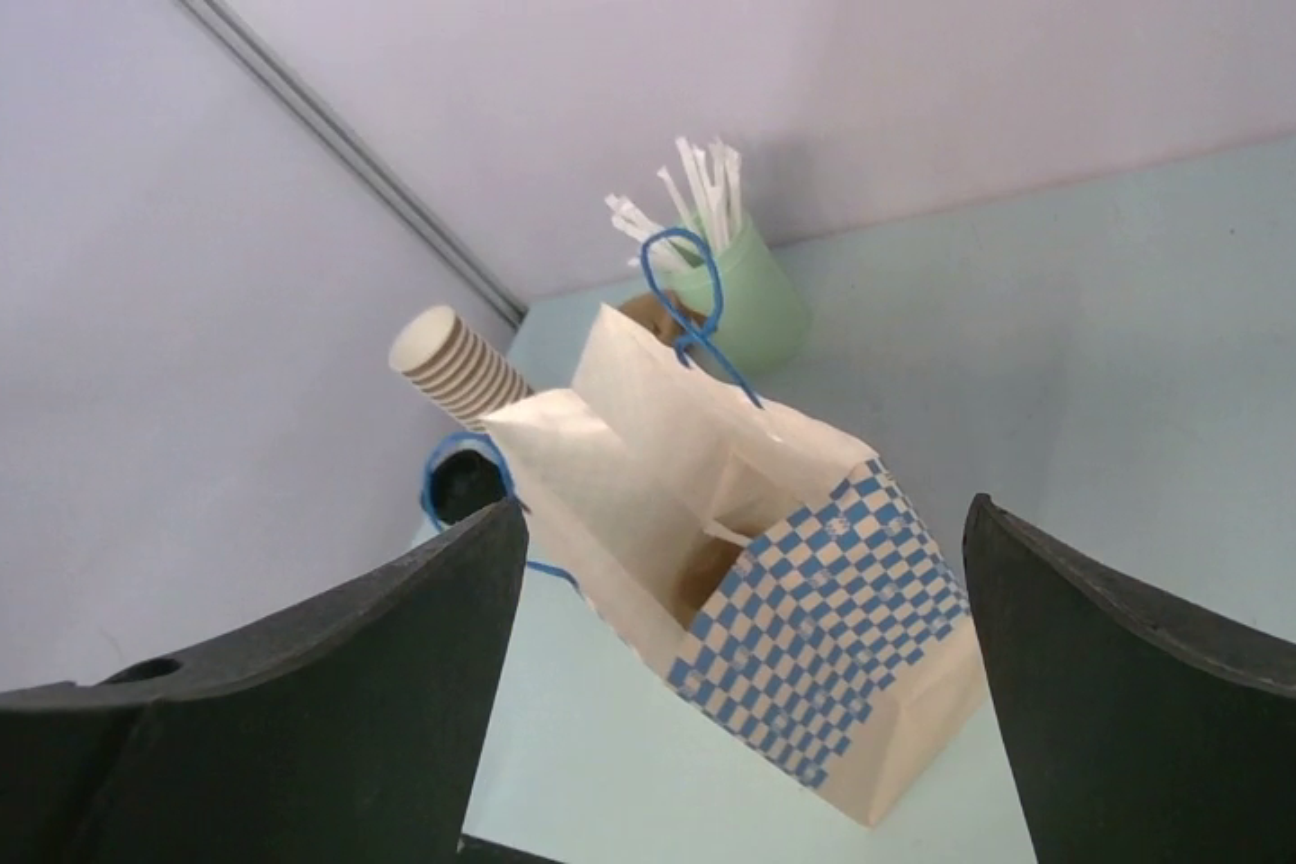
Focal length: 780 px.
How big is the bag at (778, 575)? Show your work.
Physical span ≈ 35.6 cm
Edges: (571, 387), (954, 734)
Span in pixels = √((954 - 571)² + (734 - 387)²) = 517 px
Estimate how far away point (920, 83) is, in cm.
75.2
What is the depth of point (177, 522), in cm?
81.0
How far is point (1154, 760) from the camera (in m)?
0.080
